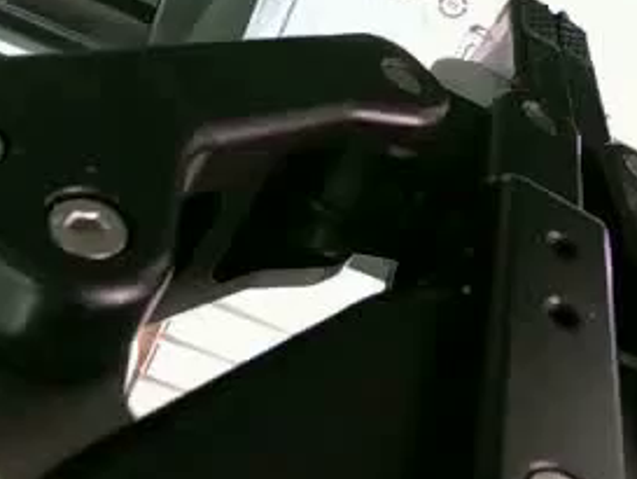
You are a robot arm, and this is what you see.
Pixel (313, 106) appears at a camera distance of 101 mm.
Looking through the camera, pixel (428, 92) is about 114 mm away.
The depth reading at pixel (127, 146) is 85 mm.
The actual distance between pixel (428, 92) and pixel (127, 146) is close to 43 mm.
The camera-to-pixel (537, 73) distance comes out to 131 mm.
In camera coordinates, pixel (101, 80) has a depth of 91 mm.
